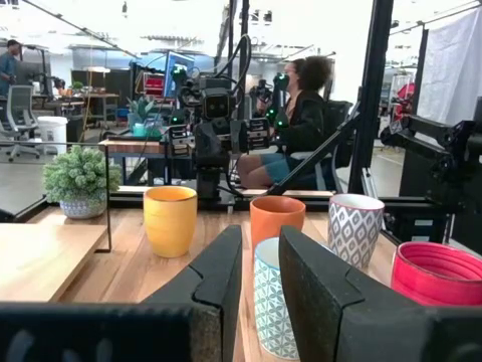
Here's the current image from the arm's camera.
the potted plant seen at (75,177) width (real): 12.8 cm
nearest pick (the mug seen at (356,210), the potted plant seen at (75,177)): The mug
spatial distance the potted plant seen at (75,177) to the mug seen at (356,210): 50.5 cm
